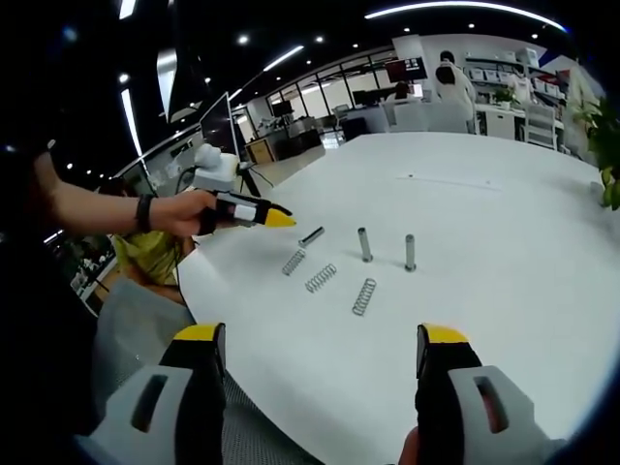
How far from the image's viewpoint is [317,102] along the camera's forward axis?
5.014 m

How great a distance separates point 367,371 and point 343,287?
0.130 meters

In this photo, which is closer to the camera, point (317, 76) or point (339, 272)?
point (339, 272)

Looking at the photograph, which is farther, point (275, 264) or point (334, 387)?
point (275, 264)

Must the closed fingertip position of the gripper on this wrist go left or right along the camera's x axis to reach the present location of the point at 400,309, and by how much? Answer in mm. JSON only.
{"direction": "right", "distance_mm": 97}

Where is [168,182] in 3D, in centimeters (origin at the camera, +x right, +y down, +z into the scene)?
(-421.2, -153.7, 446.1)

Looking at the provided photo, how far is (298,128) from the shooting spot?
4858 millimetres

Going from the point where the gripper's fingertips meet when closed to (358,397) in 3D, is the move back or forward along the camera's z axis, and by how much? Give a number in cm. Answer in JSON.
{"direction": "forward", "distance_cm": 3.4}

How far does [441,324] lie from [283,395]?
199 mm

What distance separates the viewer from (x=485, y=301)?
0.184 metres

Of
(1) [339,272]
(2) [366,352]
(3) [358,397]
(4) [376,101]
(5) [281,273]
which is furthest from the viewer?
(4) [376,101]

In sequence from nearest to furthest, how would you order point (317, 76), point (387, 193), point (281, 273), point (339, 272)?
1. point (339, 272)
2. point (281, 273)
3. point (387, 193)
4. point (317, 76)

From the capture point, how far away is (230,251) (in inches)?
18.82

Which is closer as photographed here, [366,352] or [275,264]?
[366,352]

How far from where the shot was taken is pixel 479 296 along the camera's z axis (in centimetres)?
19.4

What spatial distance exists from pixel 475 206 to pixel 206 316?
1.840 ft

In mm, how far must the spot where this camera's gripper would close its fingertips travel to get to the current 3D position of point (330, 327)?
127

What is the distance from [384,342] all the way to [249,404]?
7.24 inches

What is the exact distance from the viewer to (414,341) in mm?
189

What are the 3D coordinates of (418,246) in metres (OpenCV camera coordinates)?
(0.158, 0.014, 0.301)

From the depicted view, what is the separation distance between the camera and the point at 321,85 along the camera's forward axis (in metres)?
4.740

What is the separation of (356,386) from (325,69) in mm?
6560

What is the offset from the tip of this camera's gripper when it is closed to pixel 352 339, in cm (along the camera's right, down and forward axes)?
(3.5, 5.8, 9.4)

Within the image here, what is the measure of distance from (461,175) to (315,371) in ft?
1.798

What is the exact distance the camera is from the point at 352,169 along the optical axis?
672 mm

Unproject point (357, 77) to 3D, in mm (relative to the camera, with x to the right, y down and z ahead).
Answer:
(1114, -4579, 4465)

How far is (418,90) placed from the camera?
2.266 metres
